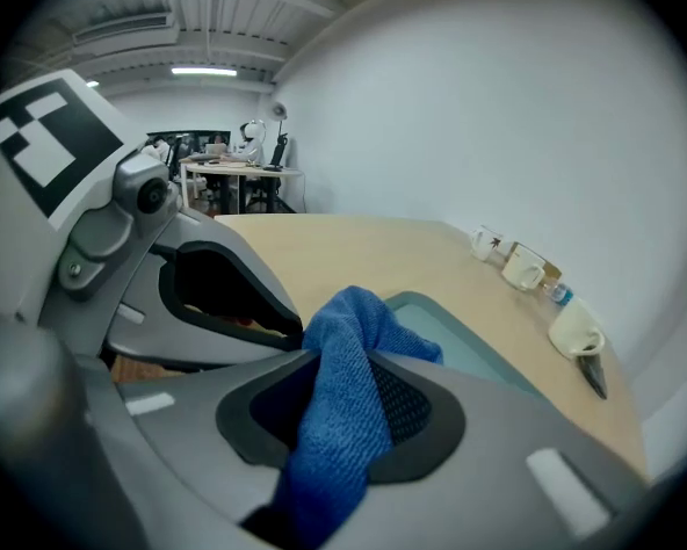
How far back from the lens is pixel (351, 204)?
Roughly 58.3 inches from the viewpoint.
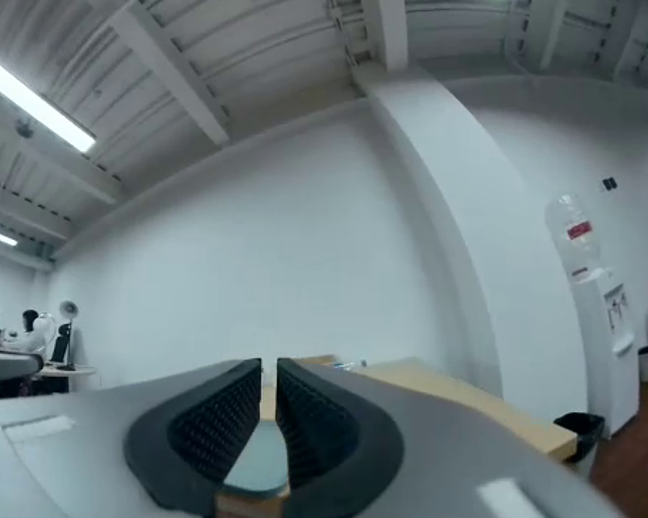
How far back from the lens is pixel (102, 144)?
Roughly 51.5 inches from the viewpoint.
